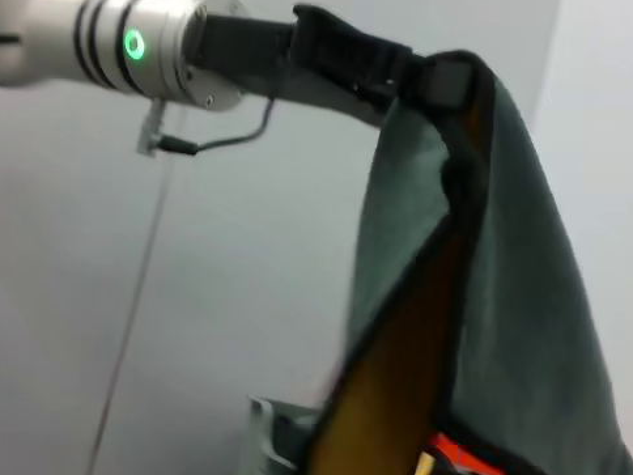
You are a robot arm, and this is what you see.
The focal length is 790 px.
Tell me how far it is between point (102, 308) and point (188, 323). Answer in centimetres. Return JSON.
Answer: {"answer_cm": 8.0}
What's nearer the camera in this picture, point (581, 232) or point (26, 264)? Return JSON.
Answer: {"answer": "point (26, 264)"}
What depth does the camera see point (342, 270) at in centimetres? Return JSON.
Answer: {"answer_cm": 82.0}
